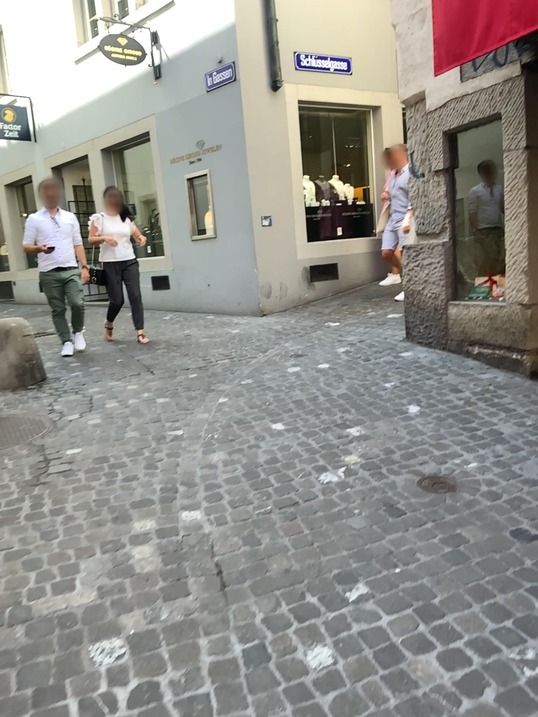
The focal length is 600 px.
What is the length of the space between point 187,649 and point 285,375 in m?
2.94

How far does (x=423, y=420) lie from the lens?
3533 millimetres

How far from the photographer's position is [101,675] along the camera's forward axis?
1735mm

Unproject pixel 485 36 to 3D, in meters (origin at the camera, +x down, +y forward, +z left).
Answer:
(-1.62, 3.03, -1.09)

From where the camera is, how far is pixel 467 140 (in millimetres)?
4477

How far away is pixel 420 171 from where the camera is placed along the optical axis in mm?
4715

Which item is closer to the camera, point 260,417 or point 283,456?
point 283,456

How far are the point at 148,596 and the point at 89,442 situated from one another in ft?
5.38

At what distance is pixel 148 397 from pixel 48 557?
2107 mm

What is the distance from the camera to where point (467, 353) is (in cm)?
465

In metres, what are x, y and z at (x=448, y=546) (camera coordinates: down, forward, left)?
(0.72, 2.26, -0.67)

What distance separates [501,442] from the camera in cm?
315

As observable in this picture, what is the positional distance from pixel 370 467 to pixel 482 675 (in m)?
1.37

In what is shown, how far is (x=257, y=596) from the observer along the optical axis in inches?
80.9

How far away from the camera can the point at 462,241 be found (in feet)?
15.8

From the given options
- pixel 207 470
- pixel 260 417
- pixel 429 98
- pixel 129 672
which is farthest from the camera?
pixel 429 98

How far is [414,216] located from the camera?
480 centimetres

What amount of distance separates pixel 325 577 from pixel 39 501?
4.78ft

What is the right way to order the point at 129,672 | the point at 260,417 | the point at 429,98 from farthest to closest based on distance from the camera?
1. the point at 429,98
2. the point at 260,417
3. the point at 129,672

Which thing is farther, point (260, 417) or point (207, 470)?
point (260, 417)

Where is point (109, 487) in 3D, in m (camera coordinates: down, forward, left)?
(0.64, 2.93, 0.79)

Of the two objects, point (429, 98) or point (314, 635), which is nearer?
point (314, 635)

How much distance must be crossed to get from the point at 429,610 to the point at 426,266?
335 cm
